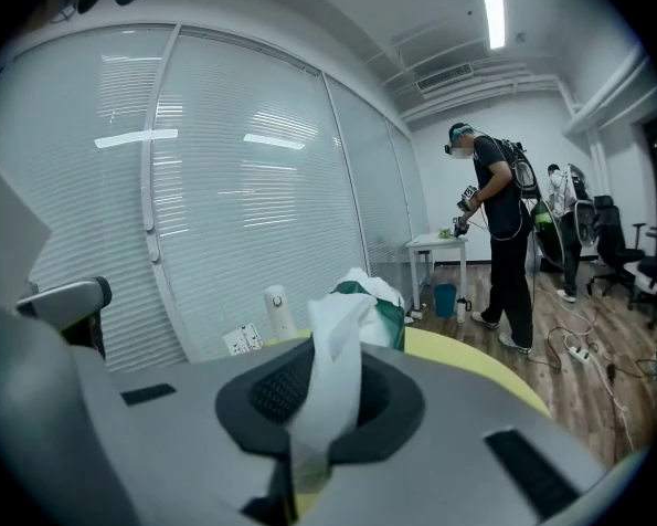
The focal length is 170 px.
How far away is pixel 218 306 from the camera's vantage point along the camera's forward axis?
49.6 centimetres

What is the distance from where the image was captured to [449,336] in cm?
108.6

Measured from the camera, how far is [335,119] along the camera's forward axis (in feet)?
3.13

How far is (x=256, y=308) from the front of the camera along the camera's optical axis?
1.945 ft

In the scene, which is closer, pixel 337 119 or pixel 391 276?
pixel 337 119

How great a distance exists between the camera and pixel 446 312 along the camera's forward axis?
1.31 metres

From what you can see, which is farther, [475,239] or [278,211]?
[475,239]

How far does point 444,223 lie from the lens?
2.23 metres

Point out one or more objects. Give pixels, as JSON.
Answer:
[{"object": "box", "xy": [378, 308]}, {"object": "tissue", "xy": [335, 346]}, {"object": "person", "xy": [499, 231]}]

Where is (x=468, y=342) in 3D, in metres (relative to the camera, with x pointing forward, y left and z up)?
(0.957, -1.029, -0.586)

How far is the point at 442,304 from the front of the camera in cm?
133.4

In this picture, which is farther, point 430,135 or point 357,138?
point 430,135

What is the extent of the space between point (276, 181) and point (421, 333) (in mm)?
768

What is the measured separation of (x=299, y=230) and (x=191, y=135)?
0.59 m

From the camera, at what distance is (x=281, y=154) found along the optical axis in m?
0.68

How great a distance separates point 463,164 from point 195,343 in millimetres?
3308

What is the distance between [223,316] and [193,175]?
504 mm

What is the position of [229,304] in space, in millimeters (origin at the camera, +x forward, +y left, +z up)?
(523, 346, -147)
